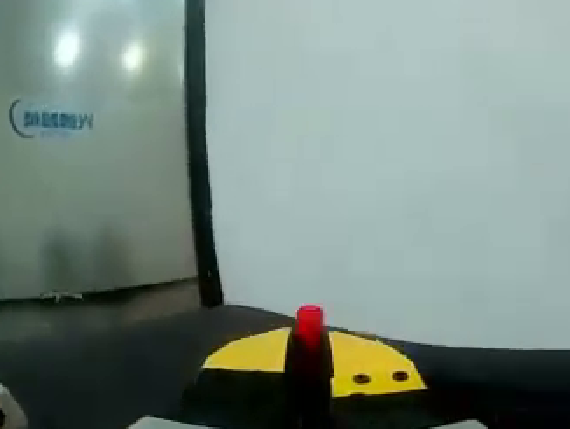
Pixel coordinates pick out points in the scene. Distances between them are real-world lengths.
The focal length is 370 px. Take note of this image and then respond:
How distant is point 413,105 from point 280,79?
1.193 ft

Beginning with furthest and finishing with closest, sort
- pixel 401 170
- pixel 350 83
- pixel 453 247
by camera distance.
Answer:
pixel 350 83, pixel 401 170, pixel 453 247

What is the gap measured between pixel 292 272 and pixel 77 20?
0.927 metres

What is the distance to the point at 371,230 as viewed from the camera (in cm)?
67.1

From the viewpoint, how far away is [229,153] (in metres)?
1.008

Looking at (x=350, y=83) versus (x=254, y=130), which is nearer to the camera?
(x=350, y=83)

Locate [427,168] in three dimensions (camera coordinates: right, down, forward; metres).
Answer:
(0.231, -0.070, 0.570)

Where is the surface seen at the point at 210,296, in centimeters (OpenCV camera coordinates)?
(-22.9, 25.6, 111.4)

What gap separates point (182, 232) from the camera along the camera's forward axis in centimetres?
109.8

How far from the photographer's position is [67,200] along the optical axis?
2.852 feet

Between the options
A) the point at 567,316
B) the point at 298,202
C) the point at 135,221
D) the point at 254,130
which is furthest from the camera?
the point at 135,221

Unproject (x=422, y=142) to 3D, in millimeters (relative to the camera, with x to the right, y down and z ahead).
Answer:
(225, -115, 572)

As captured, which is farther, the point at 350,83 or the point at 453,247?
the point at 350,83

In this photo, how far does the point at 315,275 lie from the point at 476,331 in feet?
1.202

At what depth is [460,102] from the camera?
0.510 meters

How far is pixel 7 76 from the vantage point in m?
0.735

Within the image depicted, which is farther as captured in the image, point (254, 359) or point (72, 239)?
point (72, 239)

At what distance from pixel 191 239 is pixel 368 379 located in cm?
107.6

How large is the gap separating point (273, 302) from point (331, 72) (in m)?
0.563

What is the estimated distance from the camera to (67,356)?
62.3 centimetres

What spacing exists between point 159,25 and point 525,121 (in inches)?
42.30

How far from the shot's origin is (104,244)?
36.92 inches

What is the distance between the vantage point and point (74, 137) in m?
0.878
